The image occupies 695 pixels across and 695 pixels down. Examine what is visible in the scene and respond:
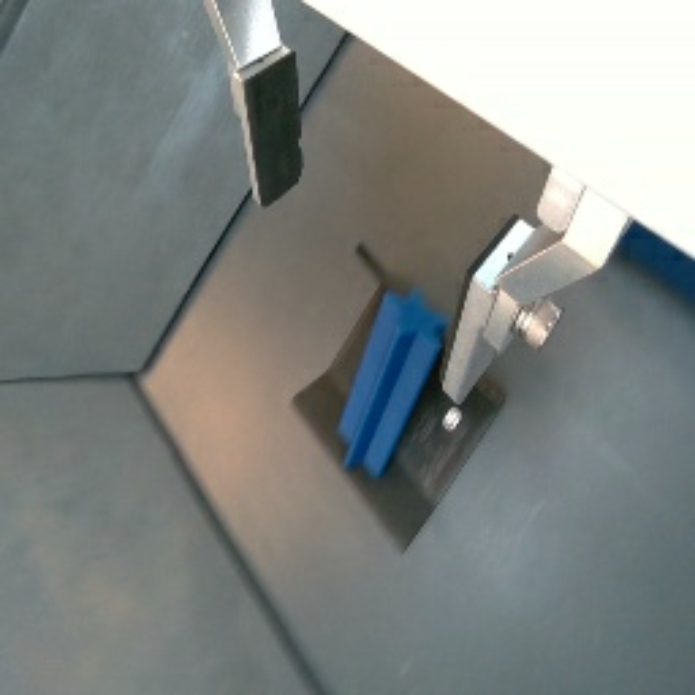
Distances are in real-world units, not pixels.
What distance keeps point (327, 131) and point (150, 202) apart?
0.564 ft

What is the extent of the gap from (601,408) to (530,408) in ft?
0.149

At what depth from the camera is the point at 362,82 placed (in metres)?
0.387

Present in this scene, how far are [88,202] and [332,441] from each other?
0.910ft

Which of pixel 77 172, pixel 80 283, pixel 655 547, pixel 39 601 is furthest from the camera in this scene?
pixel 80 283

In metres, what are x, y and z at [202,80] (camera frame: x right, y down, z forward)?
(-0.122, -0.179, 0.375)

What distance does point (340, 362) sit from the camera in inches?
14.03

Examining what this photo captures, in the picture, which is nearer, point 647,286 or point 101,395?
point 647,286

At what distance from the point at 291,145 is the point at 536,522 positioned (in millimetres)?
262

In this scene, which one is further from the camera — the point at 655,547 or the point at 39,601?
the point at 39,601

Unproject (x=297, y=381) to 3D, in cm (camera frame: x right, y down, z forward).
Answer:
(-3.8, 2.3, 37.6)

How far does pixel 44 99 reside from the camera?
1.165 ft

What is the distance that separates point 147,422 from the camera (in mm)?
419

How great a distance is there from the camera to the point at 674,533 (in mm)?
271

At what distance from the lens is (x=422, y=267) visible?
1.144 feet

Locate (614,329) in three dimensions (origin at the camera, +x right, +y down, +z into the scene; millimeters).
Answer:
(194, -9, 295)

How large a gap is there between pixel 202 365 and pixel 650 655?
387 millimetres

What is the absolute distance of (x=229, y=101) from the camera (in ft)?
1.261

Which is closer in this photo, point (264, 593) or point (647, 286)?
point (647, 286)

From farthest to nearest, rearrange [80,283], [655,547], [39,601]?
1. [80,283]
2. [39,601]
3. [655,547]

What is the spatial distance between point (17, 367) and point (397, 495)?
376 mm

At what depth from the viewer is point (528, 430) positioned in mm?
307

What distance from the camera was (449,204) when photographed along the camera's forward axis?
346mm
